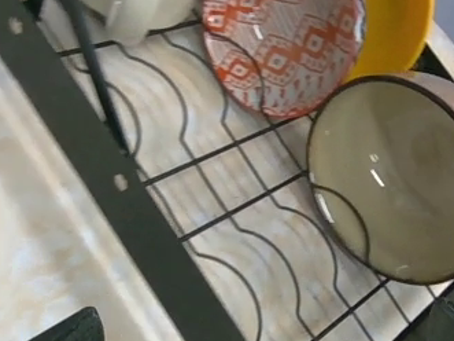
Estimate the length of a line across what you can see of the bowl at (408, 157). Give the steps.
True span ≈ 12.9 cm
Opposite edges: (409, 73), (409, 282)
Apparent span = 282 − 73 = 209 px
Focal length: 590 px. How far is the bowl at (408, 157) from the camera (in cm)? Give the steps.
Depth = focal length × true span / apparent span = 590 × 12.9 / 209 = 36.4 cm
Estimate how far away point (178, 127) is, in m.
0.389
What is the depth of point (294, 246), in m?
0.394
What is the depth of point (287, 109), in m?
0.396
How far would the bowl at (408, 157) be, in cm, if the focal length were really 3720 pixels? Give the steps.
Depth = focal length × true span / apparent span = 3720 × 12.9 / 209 = 229.6 cm
